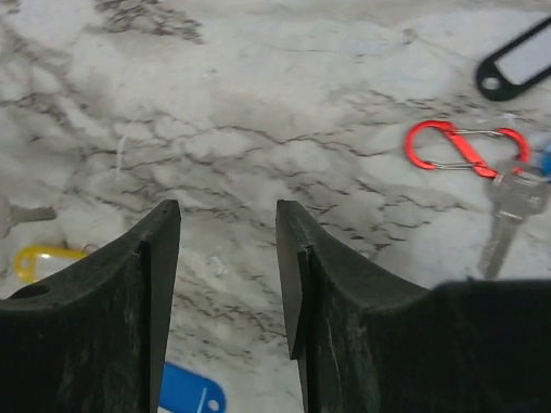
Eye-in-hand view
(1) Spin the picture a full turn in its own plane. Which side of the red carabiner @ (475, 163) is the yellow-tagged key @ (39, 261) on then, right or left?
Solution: Left
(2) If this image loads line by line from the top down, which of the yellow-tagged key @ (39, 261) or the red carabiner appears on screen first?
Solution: The red carabiner
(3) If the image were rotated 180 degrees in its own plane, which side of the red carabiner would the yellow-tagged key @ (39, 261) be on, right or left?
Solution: Right
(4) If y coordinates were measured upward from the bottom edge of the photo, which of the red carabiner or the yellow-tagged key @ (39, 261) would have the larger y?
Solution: The red carabiner
